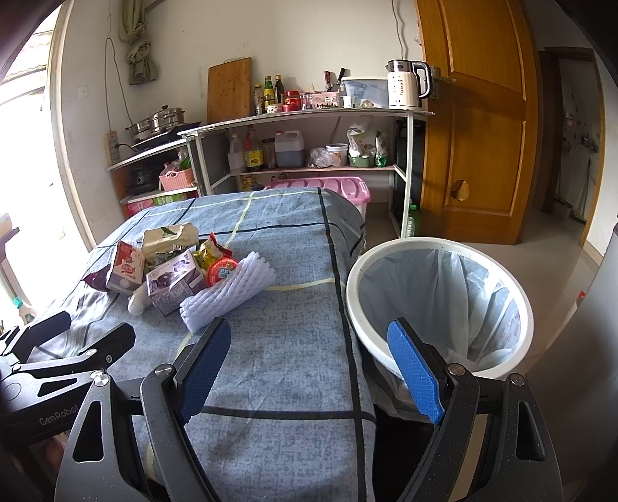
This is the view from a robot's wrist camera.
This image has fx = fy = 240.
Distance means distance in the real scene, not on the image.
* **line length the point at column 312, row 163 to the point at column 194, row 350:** 1328mm.
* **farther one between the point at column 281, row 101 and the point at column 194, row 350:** The point at column 281, row 101.
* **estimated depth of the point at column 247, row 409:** 153mm.
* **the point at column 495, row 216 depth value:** 1078mm.
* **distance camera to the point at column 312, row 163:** 1273mm.
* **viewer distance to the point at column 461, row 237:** 1202mm.
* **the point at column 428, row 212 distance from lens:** 1177mm.
